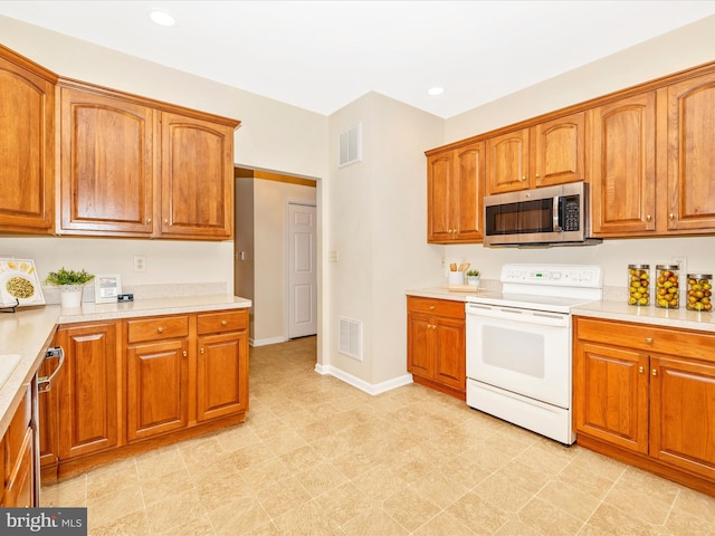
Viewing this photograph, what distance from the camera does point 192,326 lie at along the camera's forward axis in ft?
8.03

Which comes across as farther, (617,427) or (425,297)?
(425,297)

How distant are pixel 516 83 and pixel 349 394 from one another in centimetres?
316

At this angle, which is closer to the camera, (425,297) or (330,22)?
(330,22)

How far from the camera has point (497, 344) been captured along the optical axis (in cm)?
281

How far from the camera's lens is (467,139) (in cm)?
340

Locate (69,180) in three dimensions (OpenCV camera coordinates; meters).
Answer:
(-1.75, -0.53, 2.23)

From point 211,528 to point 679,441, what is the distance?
2467 mm

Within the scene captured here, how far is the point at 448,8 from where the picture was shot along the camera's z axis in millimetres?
2258

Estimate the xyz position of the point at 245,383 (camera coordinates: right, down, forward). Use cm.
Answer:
(-82, 85, 269)

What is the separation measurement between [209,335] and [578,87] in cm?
343

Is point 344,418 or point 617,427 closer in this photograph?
point 617,427

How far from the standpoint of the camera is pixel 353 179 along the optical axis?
3584 mm

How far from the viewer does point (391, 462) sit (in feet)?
7.41

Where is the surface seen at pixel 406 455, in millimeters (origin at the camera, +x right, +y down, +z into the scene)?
(310, 1195, 2346)

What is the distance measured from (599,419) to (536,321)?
0.69m

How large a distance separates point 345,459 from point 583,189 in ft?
8.08

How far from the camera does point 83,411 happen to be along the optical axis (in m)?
2.11

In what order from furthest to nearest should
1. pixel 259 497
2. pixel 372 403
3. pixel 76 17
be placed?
pixel 372 403
pixel 76 17
pixel 259 497

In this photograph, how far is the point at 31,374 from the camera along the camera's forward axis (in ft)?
3.98

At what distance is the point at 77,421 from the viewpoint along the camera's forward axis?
2.10 meters

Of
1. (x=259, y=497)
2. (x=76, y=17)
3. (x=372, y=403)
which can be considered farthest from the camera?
(x=372, y=403)

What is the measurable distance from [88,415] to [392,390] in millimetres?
2338
